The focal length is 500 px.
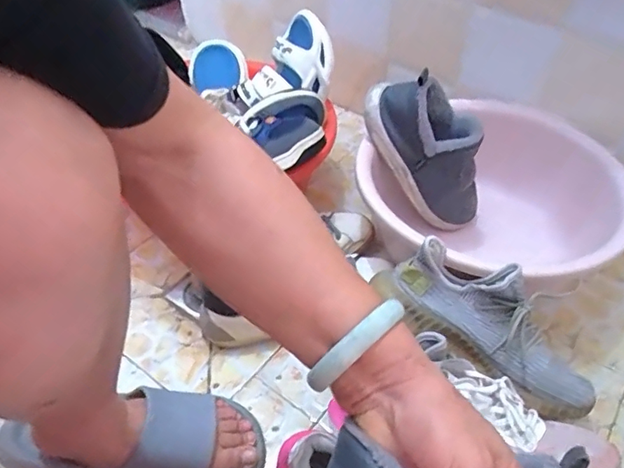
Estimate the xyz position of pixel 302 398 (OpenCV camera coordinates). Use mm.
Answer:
(-10, 205, 616)

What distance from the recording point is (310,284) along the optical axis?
296mm

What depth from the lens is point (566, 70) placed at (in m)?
0.845

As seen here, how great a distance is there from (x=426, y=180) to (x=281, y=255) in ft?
1.593

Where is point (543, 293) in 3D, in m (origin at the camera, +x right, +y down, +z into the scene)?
(0.264, 0.068, 0.542)

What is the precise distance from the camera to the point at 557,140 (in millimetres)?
748

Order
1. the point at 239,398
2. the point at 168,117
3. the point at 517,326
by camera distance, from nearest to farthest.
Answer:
the point at 168,117
the point at 517,326
the point at 239,398

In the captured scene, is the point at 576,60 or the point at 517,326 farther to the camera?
the point at 576,60

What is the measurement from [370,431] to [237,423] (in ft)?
1.048

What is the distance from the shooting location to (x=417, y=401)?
0.881 feet

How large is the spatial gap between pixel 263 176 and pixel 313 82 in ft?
1.631

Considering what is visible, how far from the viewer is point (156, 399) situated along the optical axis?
1.809 feet

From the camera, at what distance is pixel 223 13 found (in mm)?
1074

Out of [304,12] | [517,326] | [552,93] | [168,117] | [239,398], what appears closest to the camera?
[168,117]

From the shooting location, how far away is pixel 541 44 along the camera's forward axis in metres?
0.831

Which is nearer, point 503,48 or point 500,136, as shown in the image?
point 500,136

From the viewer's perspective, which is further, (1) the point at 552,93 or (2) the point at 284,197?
(1) the point at 552,93

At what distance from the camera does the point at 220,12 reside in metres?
1.077

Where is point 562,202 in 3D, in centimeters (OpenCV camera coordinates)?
(41.0, -5.2, 77.8)

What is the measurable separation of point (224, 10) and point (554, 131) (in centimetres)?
70.8

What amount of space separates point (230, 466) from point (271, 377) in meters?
0.123

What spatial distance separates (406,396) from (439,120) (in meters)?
0.536

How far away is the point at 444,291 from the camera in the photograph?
582mm
